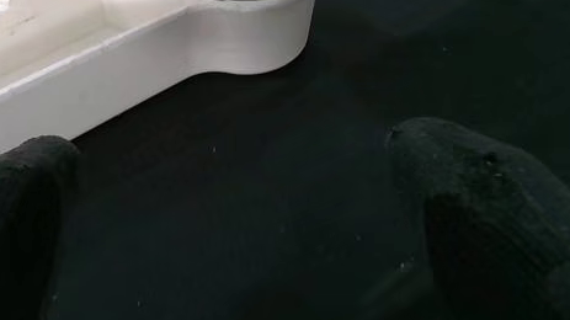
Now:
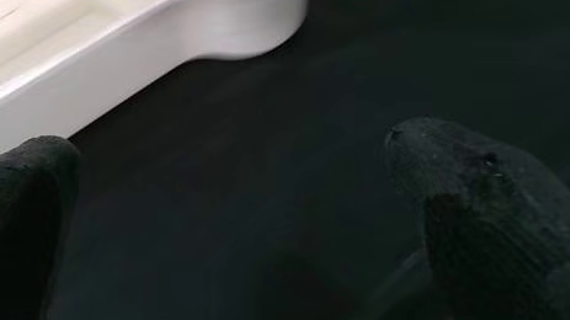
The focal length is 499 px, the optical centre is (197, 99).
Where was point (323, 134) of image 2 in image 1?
[322, 148]
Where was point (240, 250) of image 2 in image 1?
[235, 252]
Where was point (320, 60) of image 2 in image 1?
[322, 81]
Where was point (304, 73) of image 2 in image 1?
[306, 91]
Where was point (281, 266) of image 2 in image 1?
[275, 270]
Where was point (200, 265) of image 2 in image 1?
[194, 264]
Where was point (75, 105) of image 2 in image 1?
[83, 106]
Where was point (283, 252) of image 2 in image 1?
[278, 257]
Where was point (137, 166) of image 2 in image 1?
[138, 168]
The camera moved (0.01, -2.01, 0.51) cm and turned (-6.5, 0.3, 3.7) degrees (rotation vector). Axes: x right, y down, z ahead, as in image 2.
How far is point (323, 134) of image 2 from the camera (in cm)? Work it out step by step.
Same point in image 1: (322, 148)
Lens distortion: small
With the camera's turn undone = (322, 148) rotated by (6.5, -0.3, -3.7) degrees = (320, 83)
Shift in y = 83 - 134 = -51 px
Pixels from centre = 83 - 99 = -16 px
Depth = (focal length * move down - pixels from centre * move ahead) / shift = (499 * (-2.01) - (-16) * 0.51) / (-51) = (-1002.99 - (-8.16)) / (-51) = -994.83 / (-51) = 19.5 cm
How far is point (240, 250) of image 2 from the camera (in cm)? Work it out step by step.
Same point in image 1: (235, 252)
Lens distortion: small
With the camera's turn undone = (235, 252) rotated by (6.5, -0.3, -3.7) degrees = (239, 189)
Shift in y = 189 - 250 = -61 px
Pixels from centre = 189 - 99 = 90 px
Depth = (focal length * move down - pixels from centre * move ahead) / shift = (499 * (-2.01) - 90 * 0.51) / (-61) = (-1002.99 - 45.9) / (-61) = -1048.89 / (-61) = 17.2 cm
